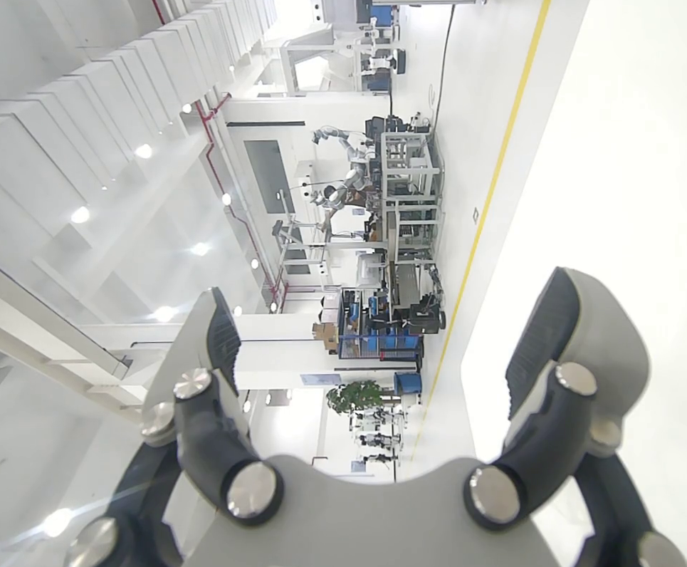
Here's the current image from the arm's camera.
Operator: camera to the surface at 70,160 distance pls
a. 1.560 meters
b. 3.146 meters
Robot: b
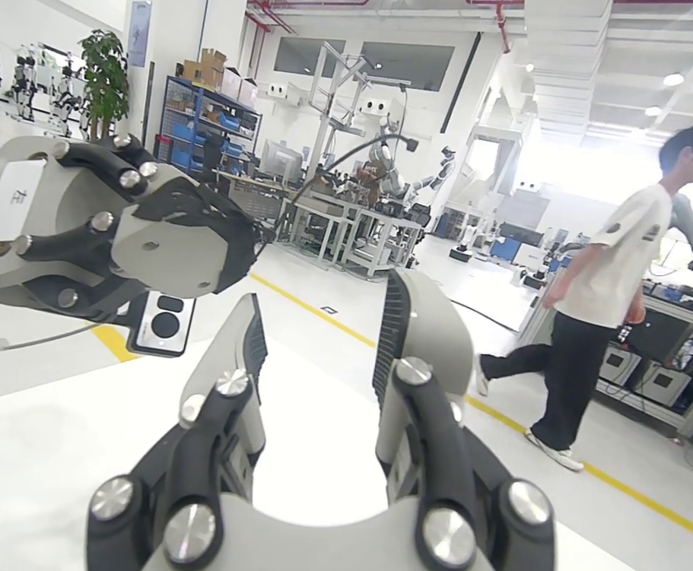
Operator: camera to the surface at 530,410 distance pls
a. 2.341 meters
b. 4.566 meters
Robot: a
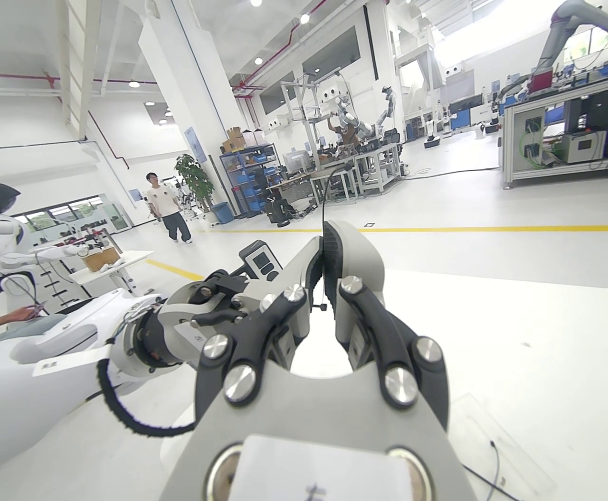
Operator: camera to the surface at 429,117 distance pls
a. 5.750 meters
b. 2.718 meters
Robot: a
